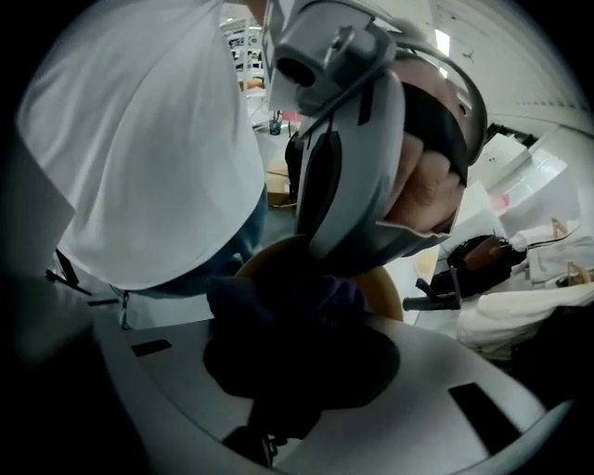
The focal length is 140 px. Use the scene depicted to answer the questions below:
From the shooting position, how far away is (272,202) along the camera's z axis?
1.23m

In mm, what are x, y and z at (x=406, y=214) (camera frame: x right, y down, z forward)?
(62, -13, 72)

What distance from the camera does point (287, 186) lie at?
1.20 meters

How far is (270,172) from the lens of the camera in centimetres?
126.8

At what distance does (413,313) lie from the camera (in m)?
0.35

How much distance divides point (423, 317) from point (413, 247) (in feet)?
1.64

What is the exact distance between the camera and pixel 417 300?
1.062ft

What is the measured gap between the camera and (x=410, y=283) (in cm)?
39.2

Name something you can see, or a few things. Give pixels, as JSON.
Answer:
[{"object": "tan bowl", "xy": [389, 289]}]

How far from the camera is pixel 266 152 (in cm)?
186.2

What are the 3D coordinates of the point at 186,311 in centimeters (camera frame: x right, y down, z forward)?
(-101.0, 64.2, 91.3)

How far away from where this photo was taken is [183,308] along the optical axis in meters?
0.92
